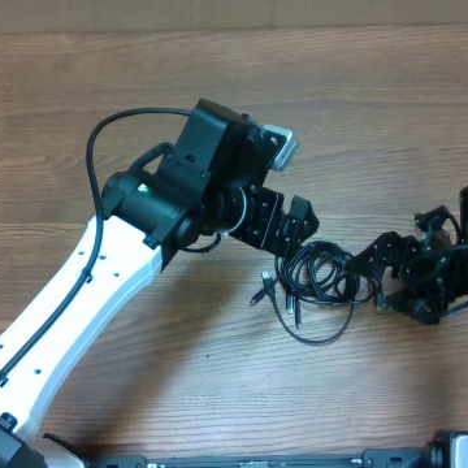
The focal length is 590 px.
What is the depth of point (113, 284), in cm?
46.0
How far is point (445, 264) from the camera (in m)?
0.713
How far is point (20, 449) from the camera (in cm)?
38.8
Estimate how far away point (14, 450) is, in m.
0.387
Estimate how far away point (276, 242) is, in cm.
64.4
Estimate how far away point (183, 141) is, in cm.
53.8
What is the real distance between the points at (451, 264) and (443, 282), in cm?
2.4
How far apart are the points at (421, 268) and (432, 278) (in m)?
0.020
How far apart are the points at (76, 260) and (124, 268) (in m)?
0.038
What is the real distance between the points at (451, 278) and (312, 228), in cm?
17.8
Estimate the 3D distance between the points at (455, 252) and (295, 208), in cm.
22.6
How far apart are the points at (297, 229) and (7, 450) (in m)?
0.359
